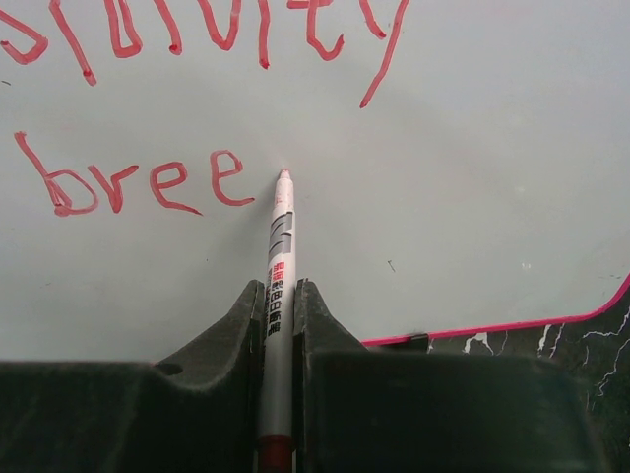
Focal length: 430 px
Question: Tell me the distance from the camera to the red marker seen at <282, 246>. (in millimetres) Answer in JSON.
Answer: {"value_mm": 145}

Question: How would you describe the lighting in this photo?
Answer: Soft, fairly even and slightly dim

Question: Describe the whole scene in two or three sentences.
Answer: A dark gripper holds a white marker with its tip against a white writing board, next to the handwritten red letters "bree". Another line of red handwriting runs along the top and is partly cut off. The board has a pinkish-red edge and rests on a dark surface with white veins, visible at the lower right.

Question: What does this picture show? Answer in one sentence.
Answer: It shows a gripper using a marker to write red letters on a white board.

